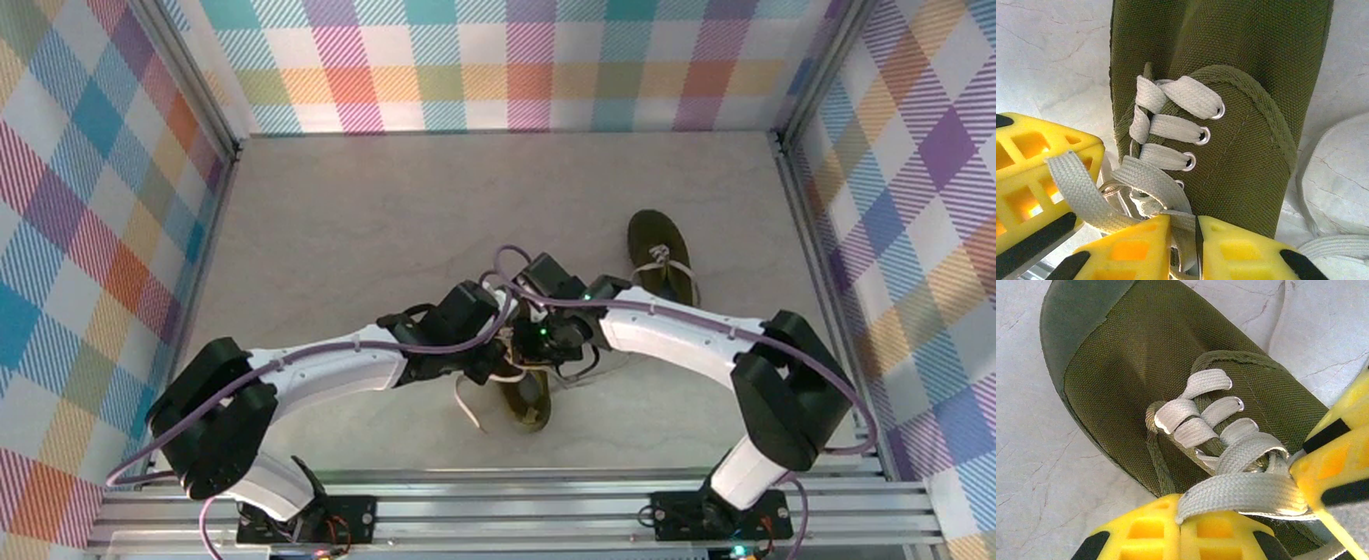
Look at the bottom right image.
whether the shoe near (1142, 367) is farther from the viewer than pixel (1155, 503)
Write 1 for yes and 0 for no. 1
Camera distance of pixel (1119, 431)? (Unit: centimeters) About 11.8 cm
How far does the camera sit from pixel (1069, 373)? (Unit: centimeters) About 11.7 cm
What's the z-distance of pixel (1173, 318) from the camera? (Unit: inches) About 4.4 in
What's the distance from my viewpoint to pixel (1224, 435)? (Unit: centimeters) About 9.2 cm
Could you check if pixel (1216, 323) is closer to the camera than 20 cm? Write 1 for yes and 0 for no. 1
